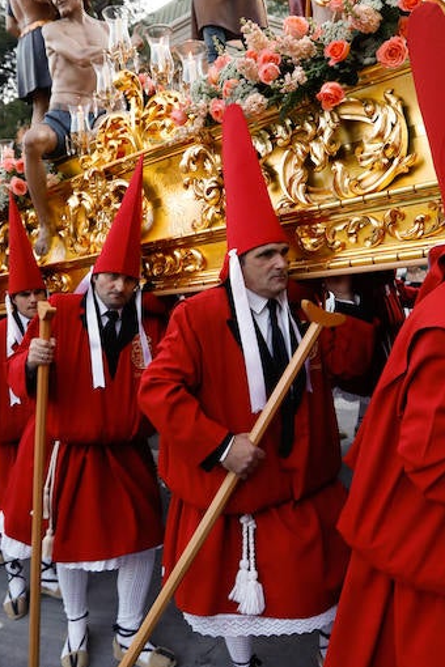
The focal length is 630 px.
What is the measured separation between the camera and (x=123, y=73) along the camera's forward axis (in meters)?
3.55

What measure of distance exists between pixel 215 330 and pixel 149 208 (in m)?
1.09

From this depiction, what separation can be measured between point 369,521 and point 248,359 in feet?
2.67

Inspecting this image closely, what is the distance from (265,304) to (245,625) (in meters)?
1.23

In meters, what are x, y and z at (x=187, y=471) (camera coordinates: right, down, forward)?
(-0.14, 0.54, 2.57)

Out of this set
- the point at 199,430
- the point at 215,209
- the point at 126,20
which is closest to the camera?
the point at 199,430

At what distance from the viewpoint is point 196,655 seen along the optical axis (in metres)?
3.29

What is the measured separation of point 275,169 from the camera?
2668mm

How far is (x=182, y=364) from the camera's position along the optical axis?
2.50 meters

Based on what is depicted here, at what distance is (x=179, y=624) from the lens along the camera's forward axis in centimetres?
364

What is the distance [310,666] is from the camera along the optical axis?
123 inches

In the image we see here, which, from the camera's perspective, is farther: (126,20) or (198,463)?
(126,20)

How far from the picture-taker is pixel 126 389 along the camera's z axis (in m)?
3.27

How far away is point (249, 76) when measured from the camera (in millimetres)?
2528

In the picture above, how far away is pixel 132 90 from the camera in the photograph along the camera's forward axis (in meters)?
3.52

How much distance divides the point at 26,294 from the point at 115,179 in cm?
88

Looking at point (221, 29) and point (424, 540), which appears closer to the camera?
point (424, 540)

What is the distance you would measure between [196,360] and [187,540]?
0.73m

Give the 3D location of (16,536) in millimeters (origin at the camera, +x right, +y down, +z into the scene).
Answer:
(-1123, 1095, 3553)

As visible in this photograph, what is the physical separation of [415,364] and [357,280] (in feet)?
3.86

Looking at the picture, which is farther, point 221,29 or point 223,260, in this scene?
point 221,29

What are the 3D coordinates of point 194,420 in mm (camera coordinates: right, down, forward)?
(-105, 315, 2378)

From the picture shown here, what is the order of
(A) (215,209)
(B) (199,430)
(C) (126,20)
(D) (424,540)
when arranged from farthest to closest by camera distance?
1. (C) (126,20)
2. (A) (215,209)
3. (B) (199,430)
4. (D) (424,540)
